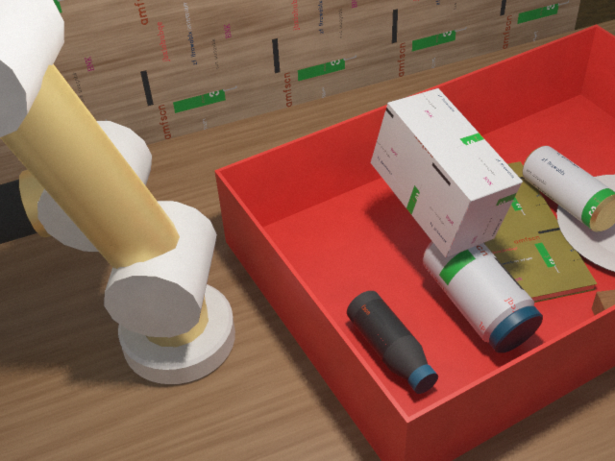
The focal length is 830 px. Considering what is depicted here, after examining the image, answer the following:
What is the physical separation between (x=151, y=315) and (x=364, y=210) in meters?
0.358

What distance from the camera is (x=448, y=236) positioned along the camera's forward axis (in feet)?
2.915

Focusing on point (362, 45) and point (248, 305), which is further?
point (362, 45)

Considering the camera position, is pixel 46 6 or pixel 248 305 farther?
pixel 248 305

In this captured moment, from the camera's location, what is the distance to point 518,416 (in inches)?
33.46

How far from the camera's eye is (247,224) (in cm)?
94.3

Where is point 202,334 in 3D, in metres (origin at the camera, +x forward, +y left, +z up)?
(0.915, 0.115, -0.114)

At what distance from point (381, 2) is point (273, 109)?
10.31 inches

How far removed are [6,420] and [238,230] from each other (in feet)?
1.071

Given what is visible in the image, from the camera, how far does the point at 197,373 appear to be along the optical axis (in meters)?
0.904

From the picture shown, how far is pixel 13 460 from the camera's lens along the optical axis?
85.5 centimetres

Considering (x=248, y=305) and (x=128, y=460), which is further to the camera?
(x=248, y=305)

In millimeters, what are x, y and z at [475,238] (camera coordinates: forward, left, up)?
(907, -184, -9)

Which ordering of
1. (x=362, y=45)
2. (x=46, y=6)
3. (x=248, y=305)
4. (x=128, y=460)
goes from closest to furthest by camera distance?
(x=46, y=6)
(x=128, y=460)
(x=248, y=305)
(x=362, y=45)

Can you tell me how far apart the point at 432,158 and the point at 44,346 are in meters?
0.487

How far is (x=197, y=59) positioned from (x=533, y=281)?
669 mm

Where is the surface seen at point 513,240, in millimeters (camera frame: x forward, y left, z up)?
(1025, -256, -13)

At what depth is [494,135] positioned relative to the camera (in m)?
1.191

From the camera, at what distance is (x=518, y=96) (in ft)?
3.868

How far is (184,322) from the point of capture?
84.7 cm

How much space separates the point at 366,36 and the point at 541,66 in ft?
1.229

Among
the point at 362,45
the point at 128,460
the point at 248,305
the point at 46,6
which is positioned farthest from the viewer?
the point at 362,45

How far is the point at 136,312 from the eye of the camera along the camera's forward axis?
2.761 ft
